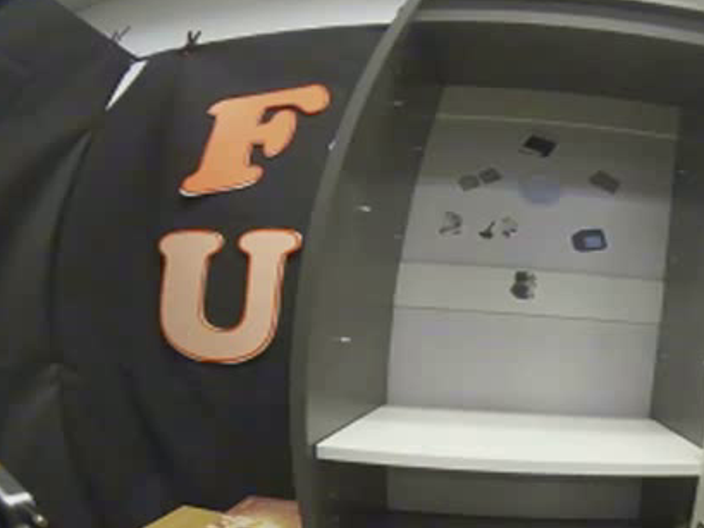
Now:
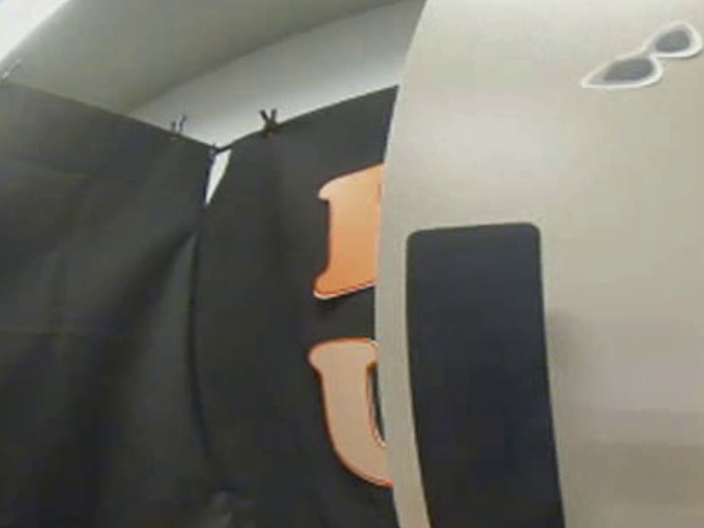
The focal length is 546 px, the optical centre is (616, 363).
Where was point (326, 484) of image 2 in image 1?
[144, 360]
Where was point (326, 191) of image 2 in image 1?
[216, 108]
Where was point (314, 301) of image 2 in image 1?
[177, 197]
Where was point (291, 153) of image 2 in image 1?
[198, 72]
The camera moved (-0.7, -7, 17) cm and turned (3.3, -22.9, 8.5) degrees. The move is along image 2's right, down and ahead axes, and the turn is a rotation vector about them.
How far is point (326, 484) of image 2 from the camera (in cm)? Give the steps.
Same point in image 1: (144, 360)
Lens distortion: too large to triangulate
Depth by eye ≈ 70.4 cm
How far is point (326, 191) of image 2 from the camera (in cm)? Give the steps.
Same point in image 1: (216, 108)
Lens distortion: too large to triangulate
Depth by eye ≈ 71.6 cm
